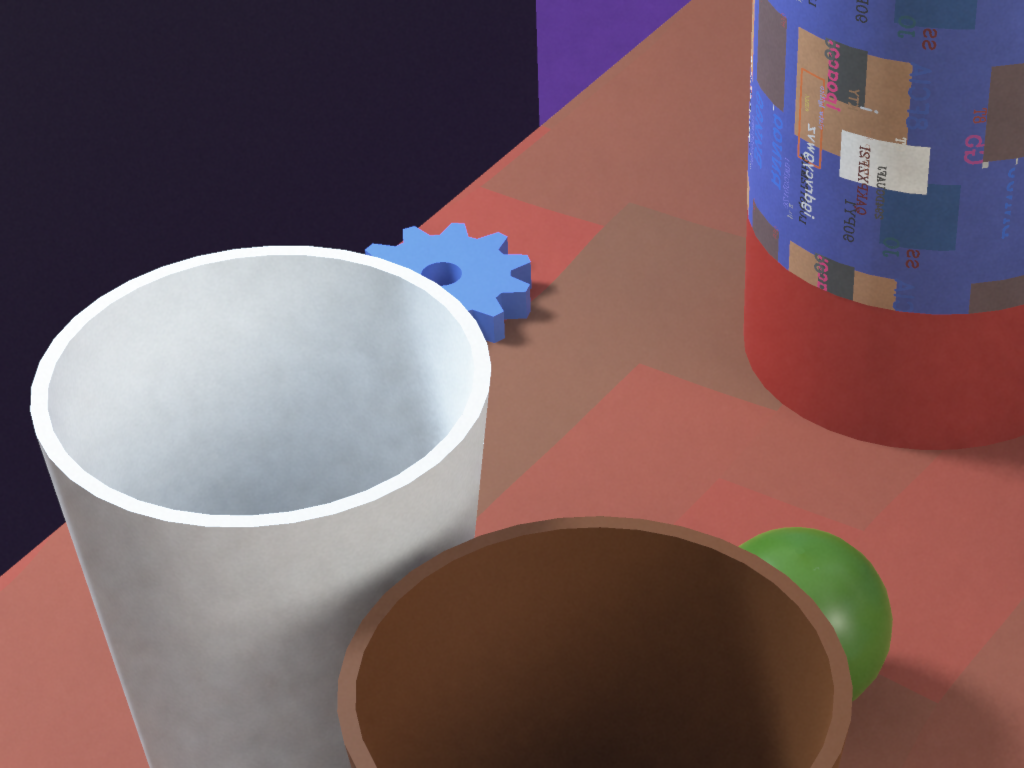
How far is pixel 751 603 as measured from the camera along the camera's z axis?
1.472ft

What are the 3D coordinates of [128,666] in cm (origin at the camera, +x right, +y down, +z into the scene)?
(-7.1, 5.2, 48.1)

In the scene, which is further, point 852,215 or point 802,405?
point 802,405

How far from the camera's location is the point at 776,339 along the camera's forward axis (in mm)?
625

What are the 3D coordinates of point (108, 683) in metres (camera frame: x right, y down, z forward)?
(-0.088, 0.065, 0.563)

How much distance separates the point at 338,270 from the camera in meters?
0.499

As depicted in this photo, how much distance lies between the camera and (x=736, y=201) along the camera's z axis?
70.4 cm

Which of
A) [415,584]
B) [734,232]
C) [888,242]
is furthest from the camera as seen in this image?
[734,232]

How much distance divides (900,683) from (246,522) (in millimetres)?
179

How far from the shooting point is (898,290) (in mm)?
591

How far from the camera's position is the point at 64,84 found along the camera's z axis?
1.021 metres

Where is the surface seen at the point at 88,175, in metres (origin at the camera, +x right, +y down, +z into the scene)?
(-0.172, -0.084, 1.052)

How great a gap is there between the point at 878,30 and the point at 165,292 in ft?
0.543

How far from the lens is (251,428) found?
518 mm

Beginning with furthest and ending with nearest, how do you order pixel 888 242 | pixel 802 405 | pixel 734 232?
pixel 734 232, pixel 802 405, pixel 888 242

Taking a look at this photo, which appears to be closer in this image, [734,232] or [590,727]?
[590,727]

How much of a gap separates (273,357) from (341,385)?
14 millimetres

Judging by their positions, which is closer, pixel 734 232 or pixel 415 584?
pixel 415 584

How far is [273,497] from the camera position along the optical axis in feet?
1.731

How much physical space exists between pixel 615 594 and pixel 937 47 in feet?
0.518

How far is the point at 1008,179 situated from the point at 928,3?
49 mm

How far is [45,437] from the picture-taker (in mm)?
457

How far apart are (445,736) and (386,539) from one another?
0.040 meters
